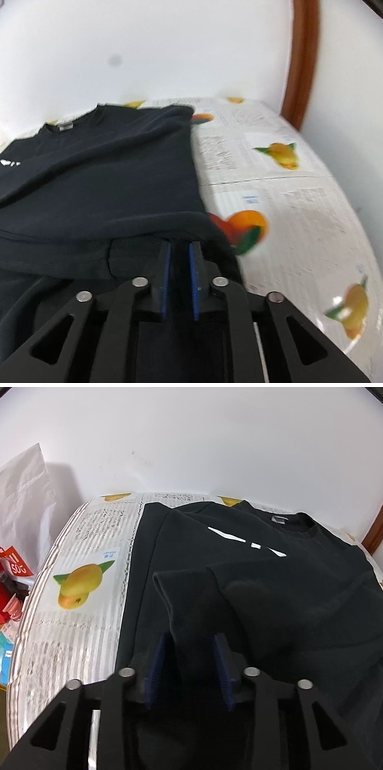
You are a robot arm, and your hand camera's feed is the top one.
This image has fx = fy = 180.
1. I want to know how far the table located at column 294, row 221 is from the camera. Give it in mm.
186 mm
2. Please identify which of the sweatshirt located at column 102, row 183 and the point at column 43, row 139 is nearest the camera.
the sweatshirt located at column 102, row 183
3. What depth does the camera see the point at column 39, row 202 at, in mm?
171 mm
